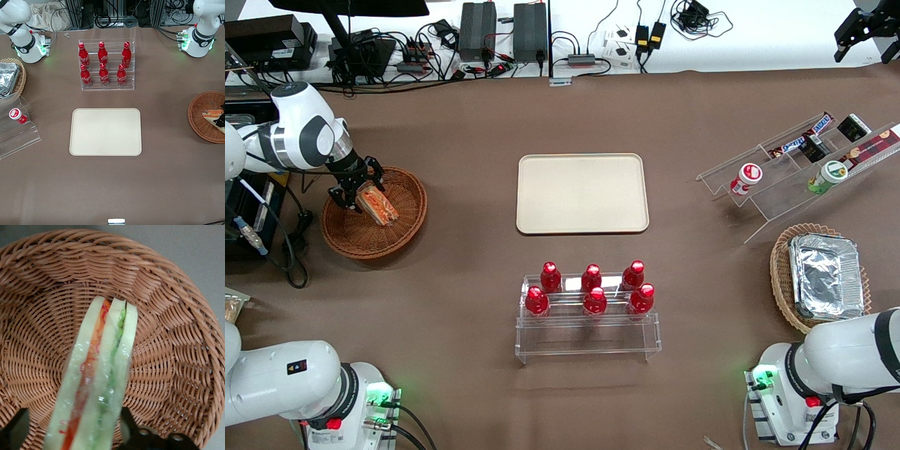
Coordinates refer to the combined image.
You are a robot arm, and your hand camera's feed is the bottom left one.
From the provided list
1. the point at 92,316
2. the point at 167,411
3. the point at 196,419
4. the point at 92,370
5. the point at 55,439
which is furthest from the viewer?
the point at 167,411

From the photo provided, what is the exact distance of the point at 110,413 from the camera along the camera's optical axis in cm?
13.1

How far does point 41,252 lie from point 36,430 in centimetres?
22.6

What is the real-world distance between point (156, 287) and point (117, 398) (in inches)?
4.08

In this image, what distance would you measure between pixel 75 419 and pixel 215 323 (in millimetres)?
138

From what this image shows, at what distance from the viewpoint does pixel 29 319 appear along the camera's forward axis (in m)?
0.208

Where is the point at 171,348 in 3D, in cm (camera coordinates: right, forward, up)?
(6.6, 21.1, -1.2)

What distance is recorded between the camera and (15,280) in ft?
0.573

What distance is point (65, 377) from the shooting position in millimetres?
139

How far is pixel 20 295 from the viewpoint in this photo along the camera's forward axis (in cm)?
19.5

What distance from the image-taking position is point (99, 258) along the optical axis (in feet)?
0.524

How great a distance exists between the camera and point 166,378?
219 millimetres

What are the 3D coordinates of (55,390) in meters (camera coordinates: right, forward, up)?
(-0.074, 0.230, -0.069)

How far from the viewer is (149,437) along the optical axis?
102mm

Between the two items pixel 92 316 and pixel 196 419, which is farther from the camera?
pixel 196 419

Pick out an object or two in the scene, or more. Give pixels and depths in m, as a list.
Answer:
- sandwich (98, 380): 0.138 m
- basket (4, 318): 0.205 m

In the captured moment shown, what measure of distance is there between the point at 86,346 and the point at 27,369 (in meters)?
0.118

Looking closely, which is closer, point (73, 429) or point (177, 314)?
point (73, 429)
